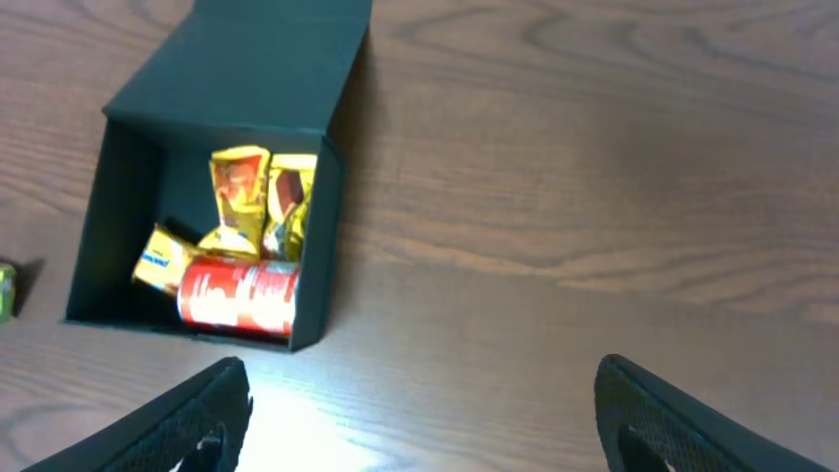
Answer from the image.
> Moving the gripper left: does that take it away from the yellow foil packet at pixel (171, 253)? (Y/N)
N.
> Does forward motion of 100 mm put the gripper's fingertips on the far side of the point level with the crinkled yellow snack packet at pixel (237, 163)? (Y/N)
N.
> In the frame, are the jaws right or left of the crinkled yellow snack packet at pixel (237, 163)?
right
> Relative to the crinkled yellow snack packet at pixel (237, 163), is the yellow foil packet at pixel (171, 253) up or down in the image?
down
